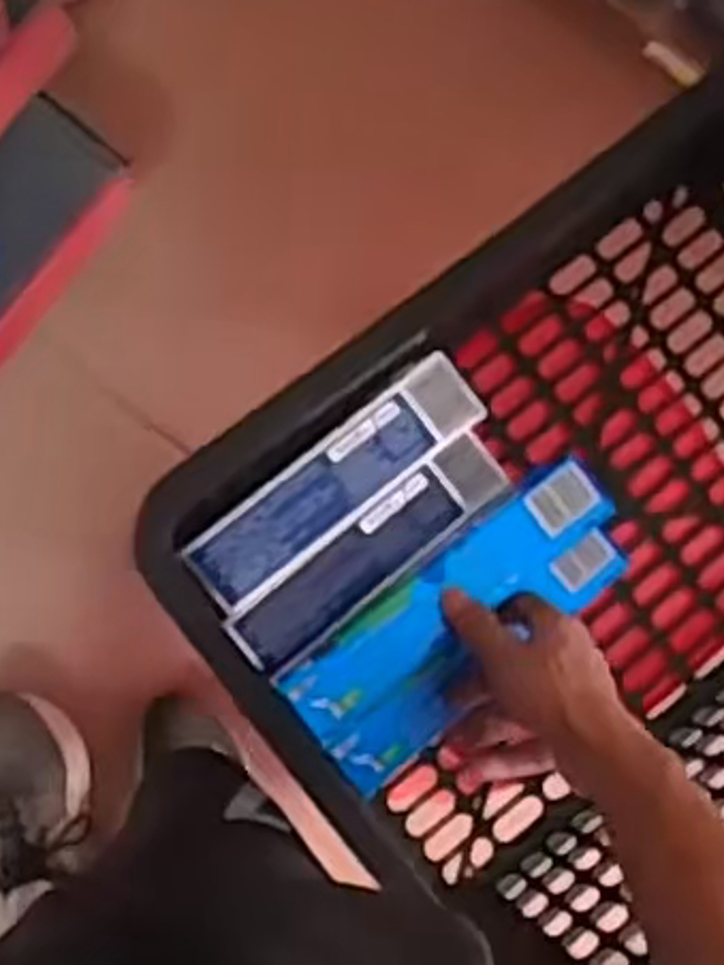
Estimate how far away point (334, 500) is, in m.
0.74
